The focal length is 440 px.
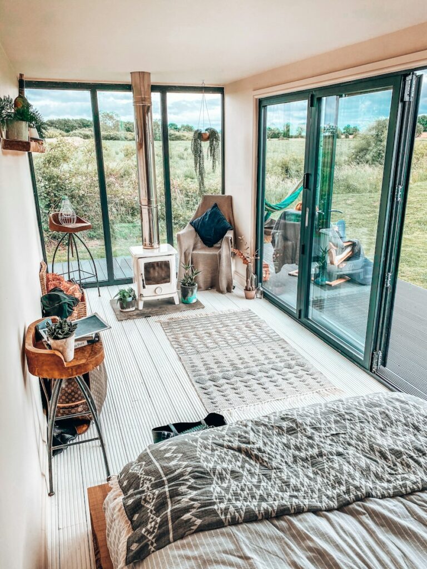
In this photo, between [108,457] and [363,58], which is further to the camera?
[363,58]

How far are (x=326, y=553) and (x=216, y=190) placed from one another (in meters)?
4.87

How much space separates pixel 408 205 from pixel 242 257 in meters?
2.25

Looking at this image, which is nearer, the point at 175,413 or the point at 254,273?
the point at 175,413

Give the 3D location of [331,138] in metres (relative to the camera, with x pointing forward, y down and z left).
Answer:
(3.53, -1.18, -0.95)

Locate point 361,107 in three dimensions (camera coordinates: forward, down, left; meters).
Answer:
(3.13, -1.27, -1.06)

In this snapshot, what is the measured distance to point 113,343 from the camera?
3.94 metres

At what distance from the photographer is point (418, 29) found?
2.52 meters

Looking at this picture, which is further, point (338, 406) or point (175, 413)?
point (175, 413)

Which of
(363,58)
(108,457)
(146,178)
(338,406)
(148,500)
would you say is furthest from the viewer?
(146,178)

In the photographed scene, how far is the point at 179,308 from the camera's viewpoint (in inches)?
186

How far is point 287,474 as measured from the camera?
4.82 feet

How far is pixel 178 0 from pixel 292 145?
2.29 meters

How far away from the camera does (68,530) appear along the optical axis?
2043mm

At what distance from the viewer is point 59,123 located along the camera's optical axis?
4.79 m

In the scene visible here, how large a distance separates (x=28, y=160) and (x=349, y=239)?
3.22m

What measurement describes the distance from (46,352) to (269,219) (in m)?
3.20

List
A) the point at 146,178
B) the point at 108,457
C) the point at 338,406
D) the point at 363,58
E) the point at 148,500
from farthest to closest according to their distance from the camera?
the point at 146,178 > the point at 363,58 > the point at 108,457 > the point at 338,406 > the point at 148,500

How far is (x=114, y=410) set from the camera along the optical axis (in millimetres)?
2945

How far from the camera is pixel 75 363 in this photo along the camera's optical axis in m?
2.03

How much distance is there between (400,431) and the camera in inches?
66.2

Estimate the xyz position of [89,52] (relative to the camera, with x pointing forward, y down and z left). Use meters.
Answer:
(3.29, -1.75, 0.93)

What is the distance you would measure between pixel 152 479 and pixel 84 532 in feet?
2.86
